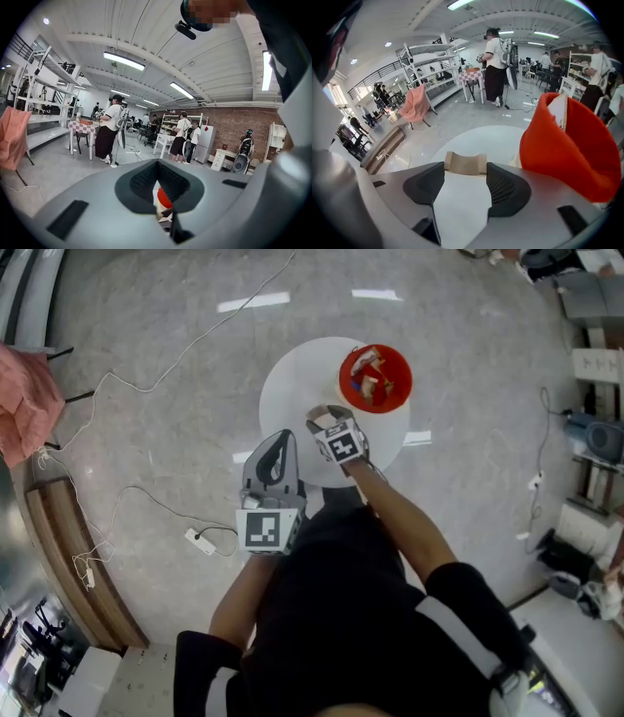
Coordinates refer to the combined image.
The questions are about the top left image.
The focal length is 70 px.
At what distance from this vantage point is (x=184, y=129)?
1.849m

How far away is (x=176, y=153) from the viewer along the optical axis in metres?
1.807

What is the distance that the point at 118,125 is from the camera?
4.048 feet

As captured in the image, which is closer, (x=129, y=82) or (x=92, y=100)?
(x=129, y=82)

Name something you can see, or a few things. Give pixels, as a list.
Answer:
- red container (163,198)

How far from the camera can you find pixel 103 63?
1781 millimetres

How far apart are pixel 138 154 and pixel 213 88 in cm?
336.9

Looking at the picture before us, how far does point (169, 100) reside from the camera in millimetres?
4050

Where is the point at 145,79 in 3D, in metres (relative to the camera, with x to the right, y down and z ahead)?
(-0.437, -1.806, 2.727)

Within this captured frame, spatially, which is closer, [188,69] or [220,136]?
[188,69]

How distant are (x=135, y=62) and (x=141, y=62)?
0.484m

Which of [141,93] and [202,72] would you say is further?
[141,93]

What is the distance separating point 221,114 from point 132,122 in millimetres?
4819

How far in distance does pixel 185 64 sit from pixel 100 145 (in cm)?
264.4

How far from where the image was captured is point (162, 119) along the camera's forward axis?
16.287ft

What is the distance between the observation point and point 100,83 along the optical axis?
344.5 cm

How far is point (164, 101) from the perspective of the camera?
4.455m

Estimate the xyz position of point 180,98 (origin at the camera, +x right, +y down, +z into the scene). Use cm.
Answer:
(123.7, -131.3, 356.8)
